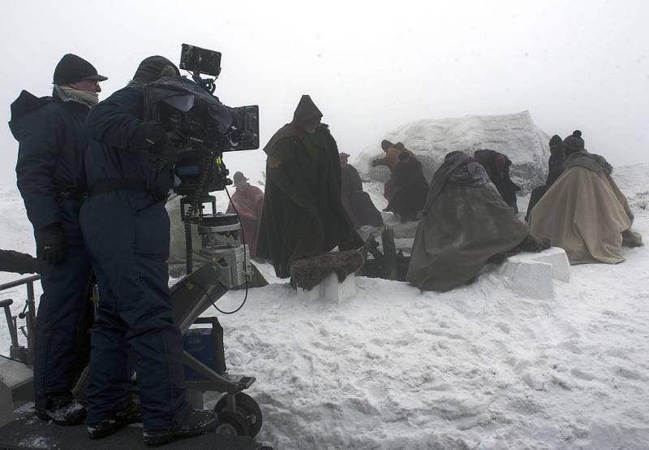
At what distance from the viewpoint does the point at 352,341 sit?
3.94 metres

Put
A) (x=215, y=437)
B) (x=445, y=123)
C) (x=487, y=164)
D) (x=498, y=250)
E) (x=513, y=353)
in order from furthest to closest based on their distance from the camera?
(x=445, y=123), (x=487, y=164), (x=498, y=250), (x=513, y=353), (x=215, y=437)

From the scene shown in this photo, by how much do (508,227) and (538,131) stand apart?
19.1 ft

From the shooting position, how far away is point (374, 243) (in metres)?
6.79

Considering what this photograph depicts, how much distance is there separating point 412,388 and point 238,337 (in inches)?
59.4

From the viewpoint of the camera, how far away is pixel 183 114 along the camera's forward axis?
2400 millimetres

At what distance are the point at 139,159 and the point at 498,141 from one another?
314 inches

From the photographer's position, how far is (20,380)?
116 inches

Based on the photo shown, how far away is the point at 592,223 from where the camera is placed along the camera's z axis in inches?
222

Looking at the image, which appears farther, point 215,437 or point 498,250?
point 498,250

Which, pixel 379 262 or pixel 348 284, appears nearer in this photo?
pixel 348 284

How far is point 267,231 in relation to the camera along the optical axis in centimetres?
511

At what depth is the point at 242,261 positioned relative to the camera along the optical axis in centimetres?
270

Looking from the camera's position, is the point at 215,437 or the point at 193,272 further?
the point at 193,272

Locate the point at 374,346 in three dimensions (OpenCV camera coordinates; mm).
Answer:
(362, 880, 3844)

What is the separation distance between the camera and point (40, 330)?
259cm

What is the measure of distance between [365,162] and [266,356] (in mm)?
7464

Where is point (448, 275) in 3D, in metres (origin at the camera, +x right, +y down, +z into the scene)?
(1.09, 0.45, 4.65)

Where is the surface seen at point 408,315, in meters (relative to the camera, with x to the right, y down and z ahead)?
(0.69, 0.74, 4.34)

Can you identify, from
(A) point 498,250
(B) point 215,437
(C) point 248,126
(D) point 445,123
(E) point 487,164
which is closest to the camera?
(B) point 215,437

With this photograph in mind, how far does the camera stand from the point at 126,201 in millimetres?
2330

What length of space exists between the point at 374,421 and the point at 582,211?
3.94 meters

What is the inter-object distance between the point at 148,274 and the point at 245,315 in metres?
2.39
